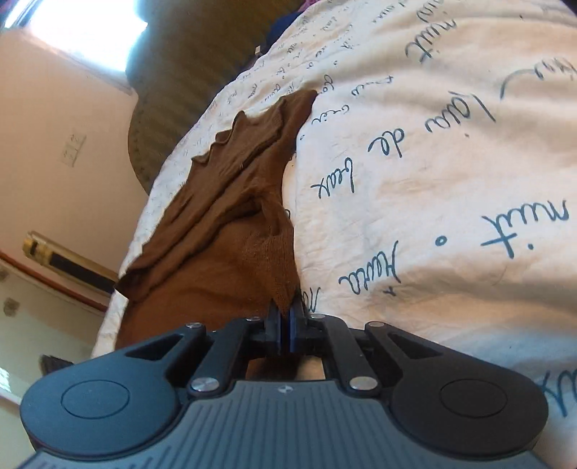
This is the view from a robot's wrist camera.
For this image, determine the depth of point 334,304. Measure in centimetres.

About 11.9 centimetres.

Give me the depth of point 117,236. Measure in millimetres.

About 1180 millimetres.

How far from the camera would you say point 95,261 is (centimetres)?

About 115.1 centimetres.

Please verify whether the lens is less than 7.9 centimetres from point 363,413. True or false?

True.

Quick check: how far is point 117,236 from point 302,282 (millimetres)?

About 1359 millimetres.

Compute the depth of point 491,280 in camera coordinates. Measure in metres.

About 0.063 metres.

